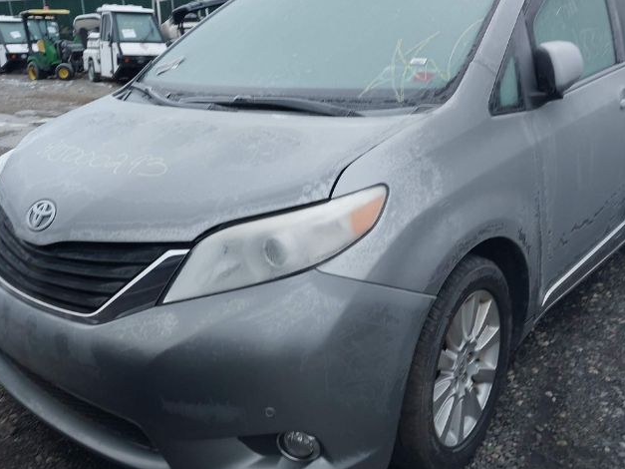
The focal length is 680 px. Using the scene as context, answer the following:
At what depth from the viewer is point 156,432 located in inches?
73.1

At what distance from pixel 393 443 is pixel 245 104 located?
1.32 m

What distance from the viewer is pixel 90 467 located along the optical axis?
2387mm

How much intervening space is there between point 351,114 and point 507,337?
0.98 meters

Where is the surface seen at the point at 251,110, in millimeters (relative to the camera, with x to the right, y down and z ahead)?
(-226, -460, 2494)

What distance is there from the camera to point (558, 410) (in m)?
2.68

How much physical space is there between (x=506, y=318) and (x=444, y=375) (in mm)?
402

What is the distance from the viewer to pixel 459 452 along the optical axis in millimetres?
2267

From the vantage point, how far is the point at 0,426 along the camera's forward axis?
264 centimetres

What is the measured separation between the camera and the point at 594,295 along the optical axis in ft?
11.9

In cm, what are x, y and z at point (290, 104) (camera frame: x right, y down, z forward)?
(-8, -47, 243)

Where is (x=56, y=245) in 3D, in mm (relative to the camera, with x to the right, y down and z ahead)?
(-770, 35, 2006)

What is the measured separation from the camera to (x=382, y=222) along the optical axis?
6.15 feet

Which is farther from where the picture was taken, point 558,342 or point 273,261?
point 558,342

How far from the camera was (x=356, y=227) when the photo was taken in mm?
1858

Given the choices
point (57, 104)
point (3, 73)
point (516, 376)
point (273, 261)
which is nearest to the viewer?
point (273, 261)

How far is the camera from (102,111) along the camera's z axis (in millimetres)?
2781

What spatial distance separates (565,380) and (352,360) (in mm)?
1472

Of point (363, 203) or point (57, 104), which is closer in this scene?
point (363, 203)

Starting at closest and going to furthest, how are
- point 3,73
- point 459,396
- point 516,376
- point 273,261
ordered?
1. point 273,261
2. point 459,396
3. point 516,376
4. point 3,73

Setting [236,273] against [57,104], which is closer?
[236,273]

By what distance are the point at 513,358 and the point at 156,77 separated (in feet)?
6.82

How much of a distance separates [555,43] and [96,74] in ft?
54.9
